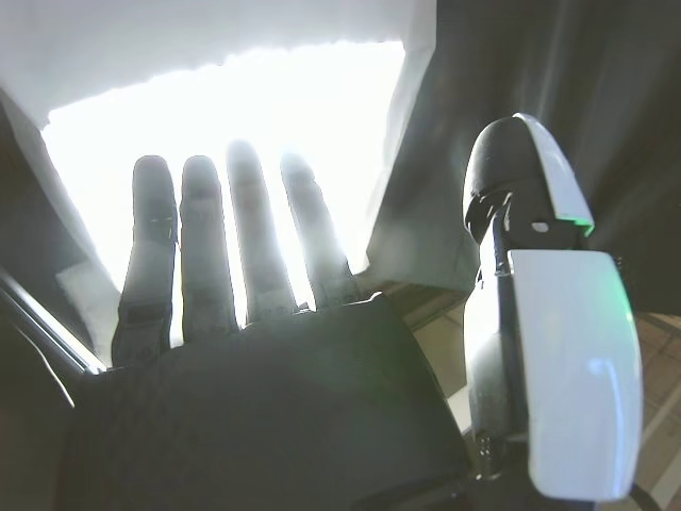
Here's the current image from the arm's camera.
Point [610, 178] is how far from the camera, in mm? 704 millimetres
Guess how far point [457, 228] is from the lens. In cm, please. 83.2 centimetres
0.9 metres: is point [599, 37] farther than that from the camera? nope
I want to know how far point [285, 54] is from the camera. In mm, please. 411 millimetres
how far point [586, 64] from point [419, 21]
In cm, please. 37.6 centimetres
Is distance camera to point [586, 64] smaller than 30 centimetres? nope
